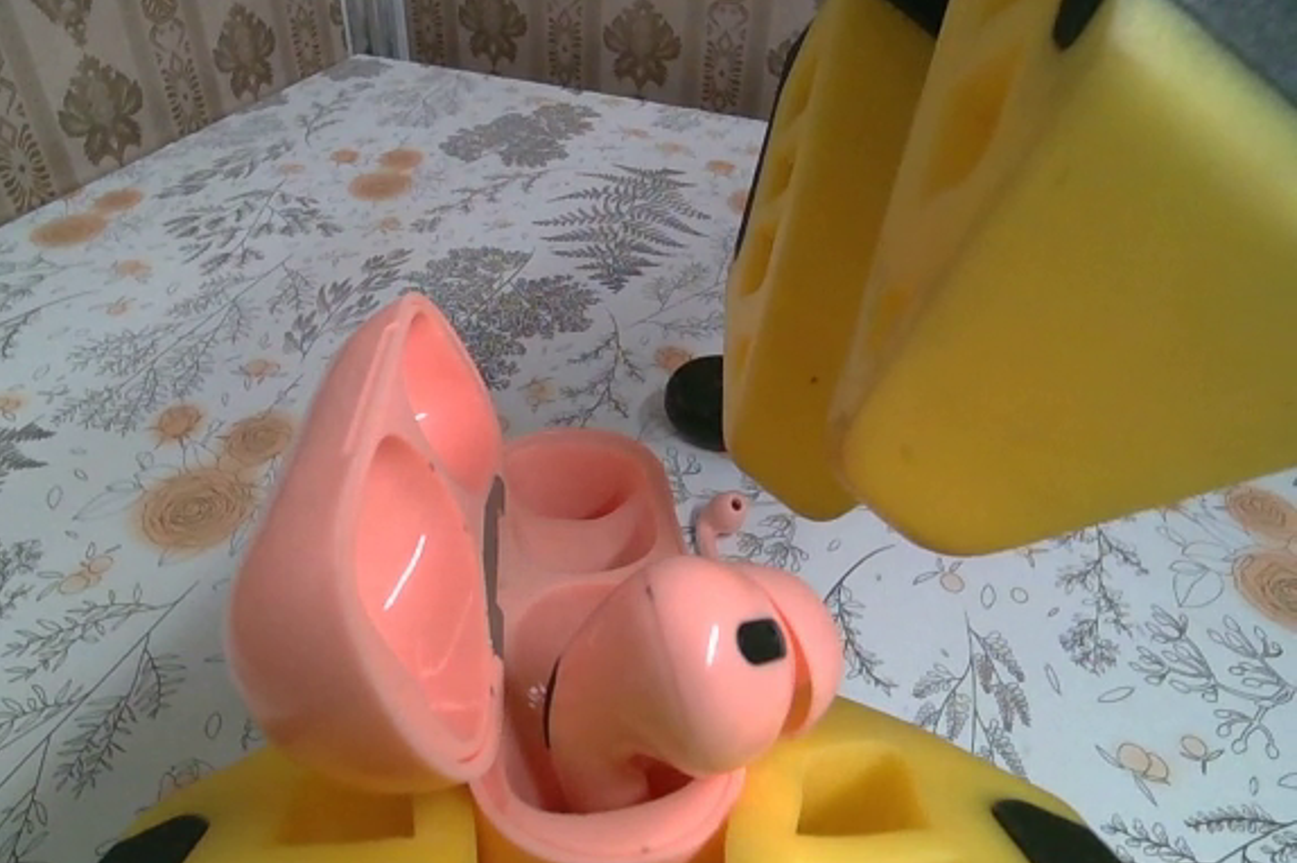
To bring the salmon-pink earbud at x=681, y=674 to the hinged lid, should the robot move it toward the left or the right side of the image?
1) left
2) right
1)
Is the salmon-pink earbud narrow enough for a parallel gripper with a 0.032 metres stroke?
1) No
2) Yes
2)
